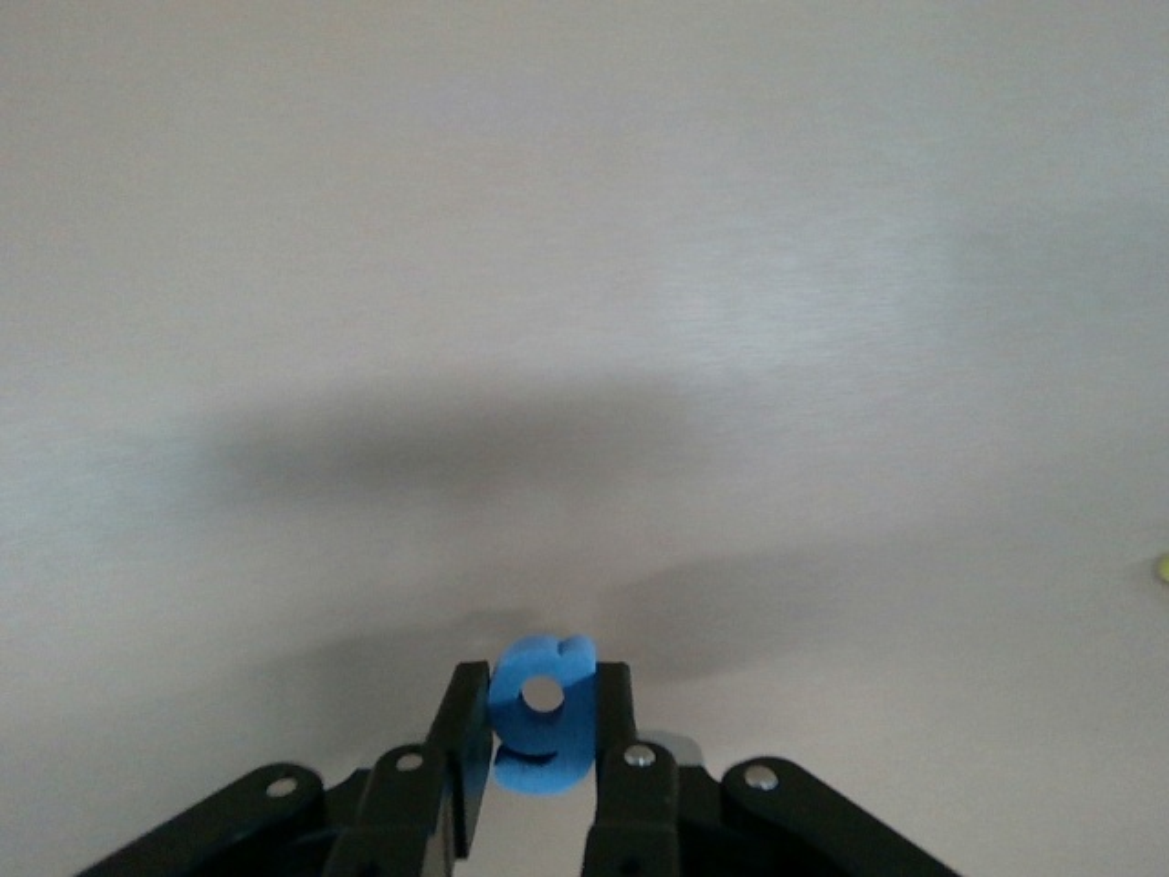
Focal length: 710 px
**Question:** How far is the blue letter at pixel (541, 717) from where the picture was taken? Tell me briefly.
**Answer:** Its depth is about 5.6 inches.

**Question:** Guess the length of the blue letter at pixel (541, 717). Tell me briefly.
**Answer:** Maybe 1.2 inches.

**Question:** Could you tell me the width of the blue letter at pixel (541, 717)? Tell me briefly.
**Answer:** That'd be about 0.9 inches.

